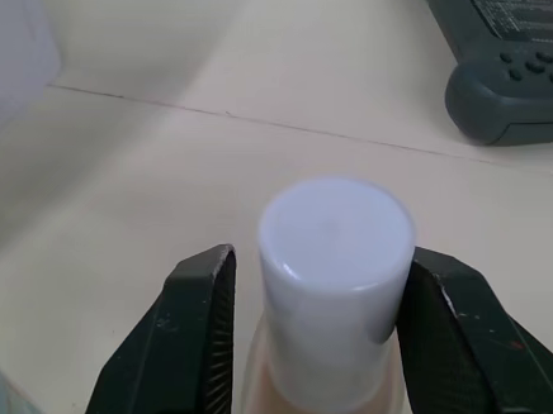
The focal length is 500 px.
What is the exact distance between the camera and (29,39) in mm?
263

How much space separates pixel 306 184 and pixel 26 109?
0.24m

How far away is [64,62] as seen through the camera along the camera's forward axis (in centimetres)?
29.7

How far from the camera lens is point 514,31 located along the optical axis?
252 mm

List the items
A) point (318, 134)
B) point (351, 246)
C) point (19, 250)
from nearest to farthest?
point (351, 246)
point (19, 250)
point (318, 134)

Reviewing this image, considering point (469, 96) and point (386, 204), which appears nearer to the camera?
point (386, 204)

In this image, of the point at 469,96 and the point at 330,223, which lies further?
the point at 469,96

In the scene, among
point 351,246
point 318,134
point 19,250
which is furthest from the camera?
point 318,134

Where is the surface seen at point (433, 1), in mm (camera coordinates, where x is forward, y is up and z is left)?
(291, 119, -91)

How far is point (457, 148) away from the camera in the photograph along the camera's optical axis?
24.3 cm

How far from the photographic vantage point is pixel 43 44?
27.4 cm

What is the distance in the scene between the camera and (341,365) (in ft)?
0.28

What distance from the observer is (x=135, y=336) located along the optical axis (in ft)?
0.22

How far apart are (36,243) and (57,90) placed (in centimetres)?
11.1

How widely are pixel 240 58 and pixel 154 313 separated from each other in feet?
0.81

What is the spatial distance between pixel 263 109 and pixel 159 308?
20.5 cm

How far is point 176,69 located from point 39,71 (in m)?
0.08

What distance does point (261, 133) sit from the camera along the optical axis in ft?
0.83

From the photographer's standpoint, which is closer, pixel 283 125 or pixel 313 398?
pixel 313 398

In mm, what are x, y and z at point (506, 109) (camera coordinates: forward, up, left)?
(219, 43, -100)

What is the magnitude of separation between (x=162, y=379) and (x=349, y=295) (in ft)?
0.09

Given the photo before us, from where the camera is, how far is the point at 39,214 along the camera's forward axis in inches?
8.56

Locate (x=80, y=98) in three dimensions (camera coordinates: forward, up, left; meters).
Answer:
(0.273, 0.060, 0.108)
